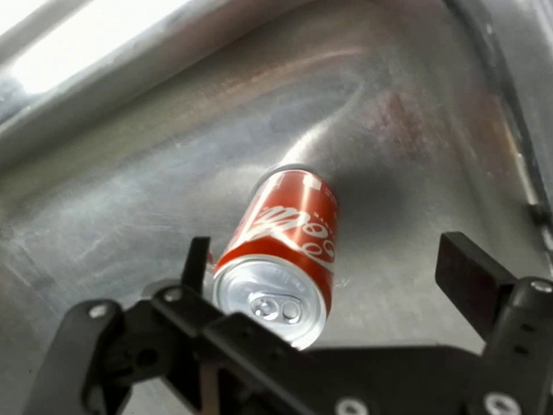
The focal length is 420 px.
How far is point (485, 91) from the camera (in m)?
0.121
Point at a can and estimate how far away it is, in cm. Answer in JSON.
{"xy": [272, 284], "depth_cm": 18.3}
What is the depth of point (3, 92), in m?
0.151
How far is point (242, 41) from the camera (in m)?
0.238
